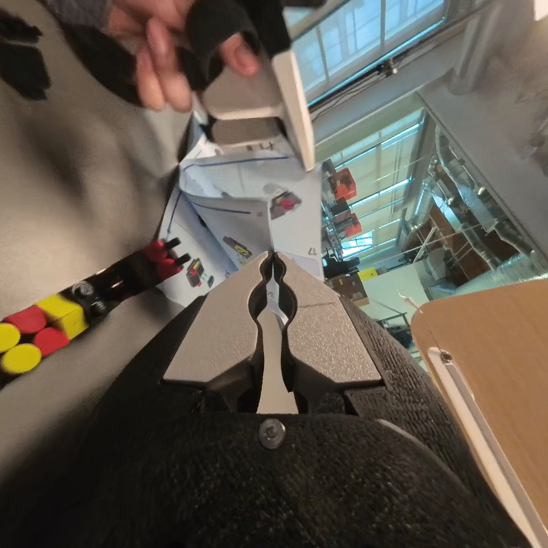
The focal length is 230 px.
<question>Find the depth of the spot at (x=159, y=510). Reply in plain English.</question>
<answer>4.0 centimeters from the camera.</answer>
<question>Between the spot at (x=293, y=393) and the spot at (x=159, y=510), how far is it? Reply in plain English.</question>
<answer>About 22.6 centimeters, straight-line.</answer>
<question>The spot at (x=505, y=193) is less than 95 centimeters from camera, true? (yes/no)</question>
<answer>no</answer>
